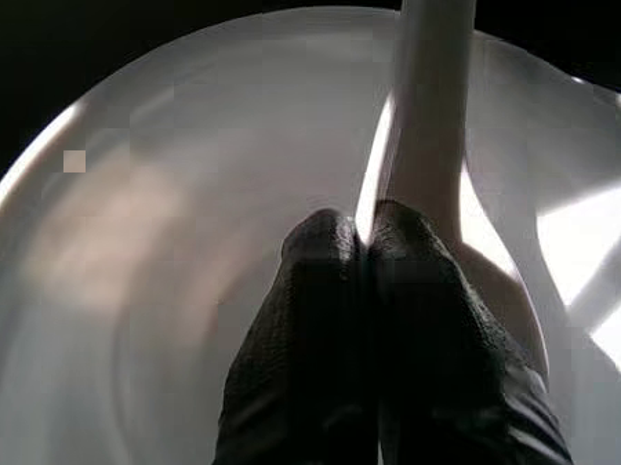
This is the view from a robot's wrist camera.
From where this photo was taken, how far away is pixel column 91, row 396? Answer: The distance between the lens and pixel column 91, row 396 is 12.5 centimeters.
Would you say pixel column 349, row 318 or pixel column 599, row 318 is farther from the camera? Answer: Out of pixel column 349, row 318 and pixel column 599, row 318, the one further from the camera is pixel column 599, row 318.
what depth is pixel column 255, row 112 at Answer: The distance between the lens and pixel column 255, row 112 is 13.2 centimeters.
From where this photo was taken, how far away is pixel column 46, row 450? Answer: The camera sees pixel column 46, row 450 at a depth of 11.7 centimeters.
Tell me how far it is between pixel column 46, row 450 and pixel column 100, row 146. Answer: Pixel column 46, row 450 and pixel column 100, row 146 sit about 6.6 centimeters from each other.
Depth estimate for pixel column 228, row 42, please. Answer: The distance between the lens and pixel column 228, row 42 is 12.7 centimeters.
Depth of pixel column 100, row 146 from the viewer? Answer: Looking through the camera, pixel column 100, row 146 is about 13.0 centimeters away.
